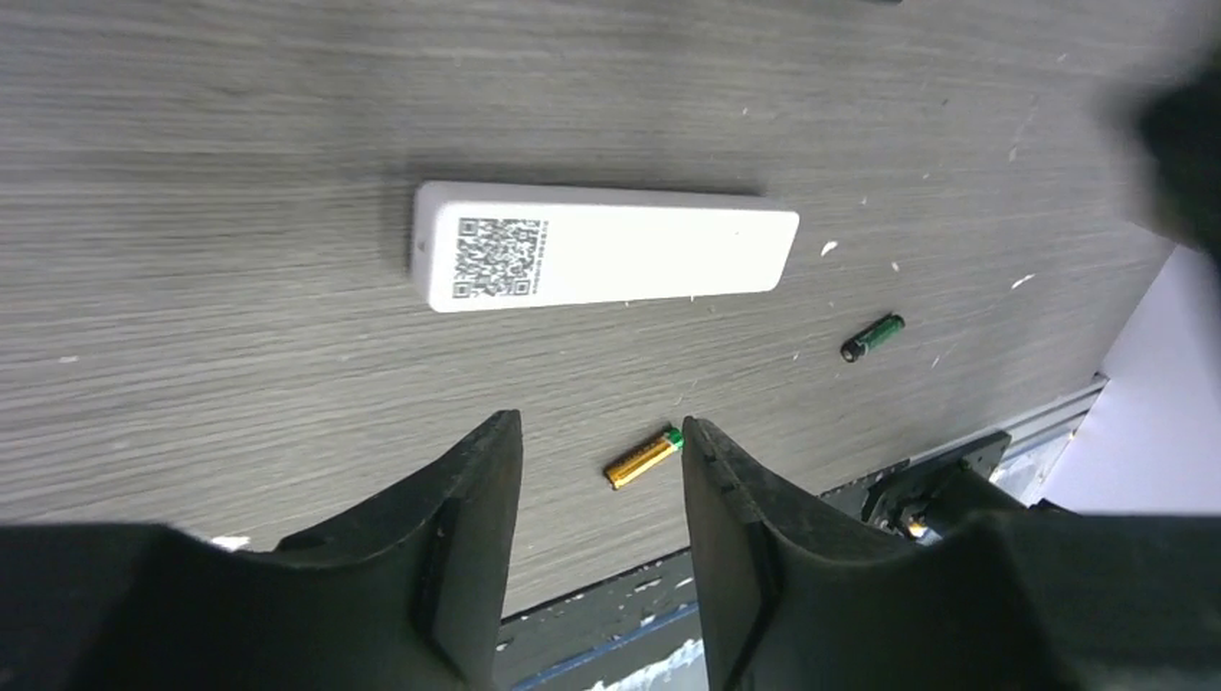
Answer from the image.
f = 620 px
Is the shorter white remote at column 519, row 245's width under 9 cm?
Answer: Yes
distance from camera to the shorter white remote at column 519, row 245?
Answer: 188 mm
